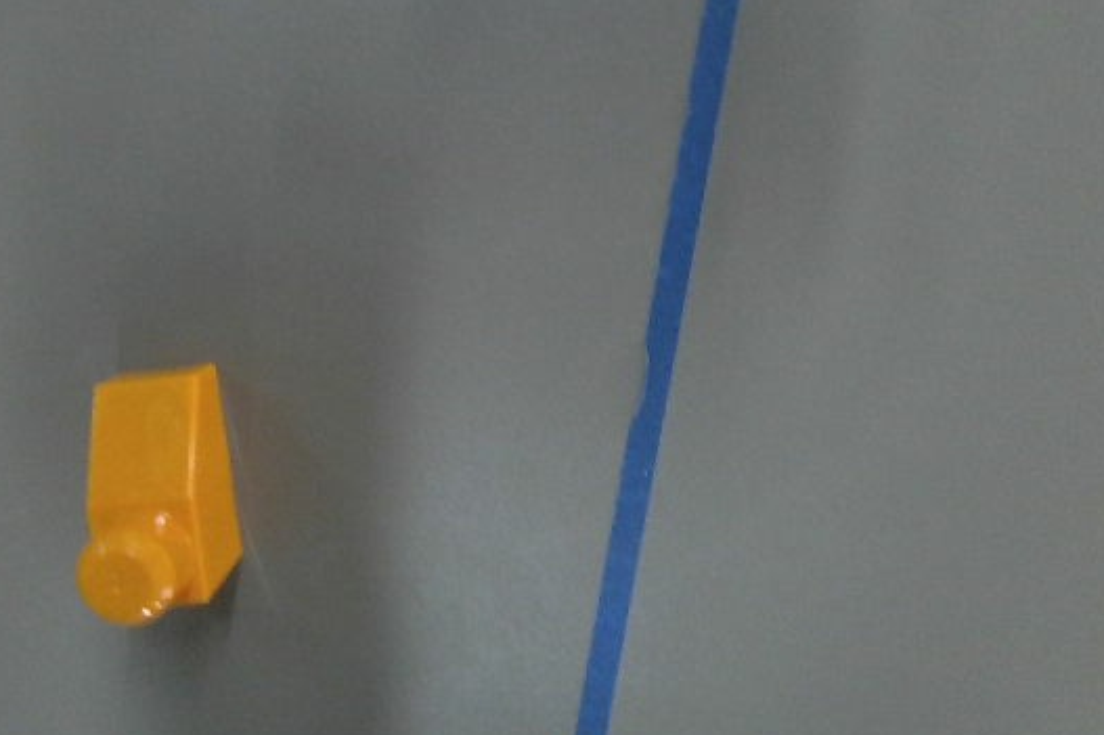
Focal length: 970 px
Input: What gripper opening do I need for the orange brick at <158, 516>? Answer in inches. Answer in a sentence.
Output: The real-world width of the orange brick at <158, 516> is close to 1.7 in.
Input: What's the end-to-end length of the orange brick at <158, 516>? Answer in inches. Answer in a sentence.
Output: The object referred to as the orange brick at <158, 516> is roughly 2.7 in long.
